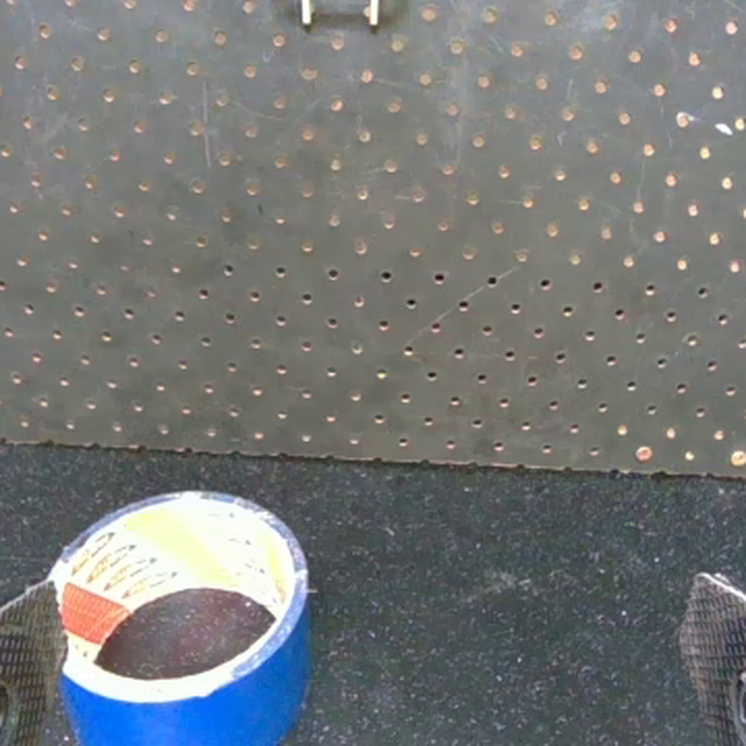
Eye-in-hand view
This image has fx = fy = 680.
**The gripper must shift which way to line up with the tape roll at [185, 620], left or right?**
Left.

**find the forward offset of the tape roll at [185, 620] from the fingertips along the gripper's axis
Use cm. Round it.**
Approximately 12 cm.

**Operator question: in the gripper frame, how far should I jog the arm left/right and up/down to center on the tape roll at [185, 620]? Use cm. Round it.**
8 cm to the left, 15 cm down.

